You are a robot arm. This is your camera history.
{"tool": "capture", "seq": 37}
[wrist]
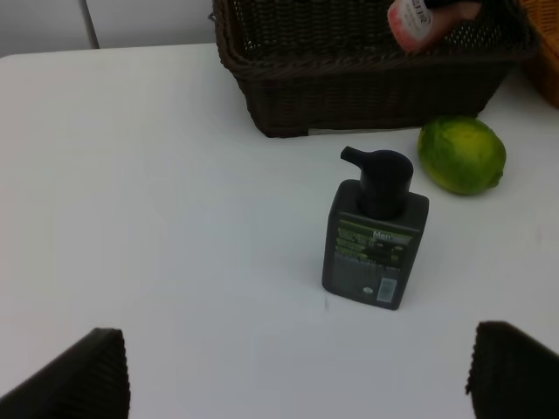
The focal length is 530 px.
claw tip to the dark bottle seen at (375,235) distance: 23.7 cm.
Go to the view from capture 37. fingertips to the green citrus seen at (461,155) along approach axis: 34.0 cm.
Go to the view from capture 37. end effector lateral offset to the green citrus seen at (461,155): 15.2 cm to the right.
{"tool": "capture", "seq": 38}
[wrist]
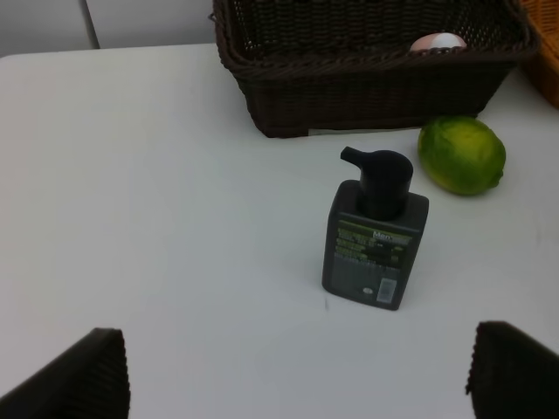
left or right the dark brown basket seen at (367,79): Right.
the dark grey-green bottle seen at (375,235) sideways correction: 5.9 cm to the right.
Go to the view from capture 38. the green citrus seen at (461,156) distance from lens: 46.1 cm.
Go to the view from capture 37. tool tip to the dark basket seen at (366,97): 40.8 cm.
